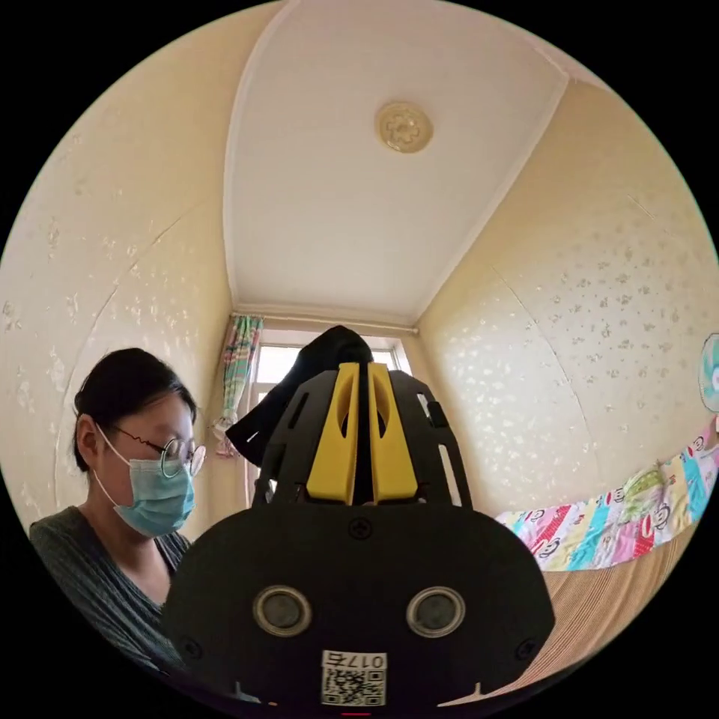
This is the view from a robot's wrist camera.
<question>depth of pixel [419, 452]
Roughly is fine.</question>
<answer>7 cm.</answer>
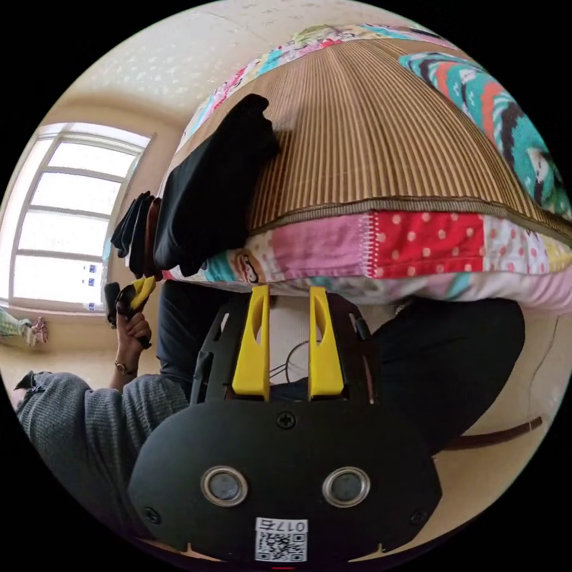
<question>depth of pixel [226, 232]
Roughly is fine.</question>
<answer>24 cm.</answer>
